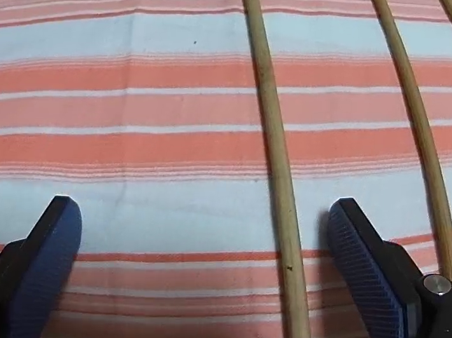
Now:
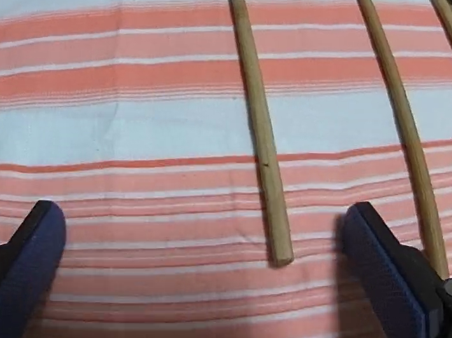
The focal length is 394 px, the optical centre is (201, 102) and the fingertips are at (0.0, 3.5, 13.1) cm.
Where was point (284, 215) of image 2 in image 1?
[305, 321]
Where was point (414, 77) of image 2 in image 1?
[449, 151]
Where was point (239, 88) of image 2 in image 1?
[261, 168]
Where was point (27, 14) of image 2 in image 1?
[25, 59]
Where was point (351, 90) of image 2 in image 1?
[382, 169]
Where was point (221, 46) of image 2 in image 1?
[243, 113]
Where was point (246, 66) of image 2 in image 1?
[269, 139]
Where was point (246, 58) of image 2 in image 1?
[270, 129]
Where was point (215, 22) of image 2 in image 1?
[236, 82]
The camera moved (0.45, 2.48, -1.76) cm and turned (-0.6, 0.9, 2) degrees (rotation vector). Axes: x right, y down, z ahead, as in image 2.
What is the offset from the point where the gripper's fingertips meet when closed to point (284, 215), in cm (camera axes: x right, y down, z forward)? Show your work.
In image 1: (305, 321)
Lens distortion: too large to triangulate
Estimated depth ≈ 11.3 cm
Right of the camera ≈ 2.5 cm
Down from the camera ≈ 3.4 cm
Offset = (right, down, depth) − fingertips = (2.5, 3.4, 11.3) − (0.0, 3.5, 13.1) = (2.5, -0.1, -1.8) cm
Between the fingers? maybe
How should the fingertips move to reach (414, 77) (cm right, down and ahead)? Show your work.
In image 1: (449, 151)
Lens distortion: too large to triangulate
Estimated depth ≈ 14.8 cm
Right of the camera ≈ 8.9 cm
Down from the camera ≈ -1.1 cm
Offset = (right, down, depth) − fingertips = (8.9, -1.1, 14.8) − (0.0, 3.5, 13.1) = (8.9, -4.6, 1.7) cm
Between the fingers? no
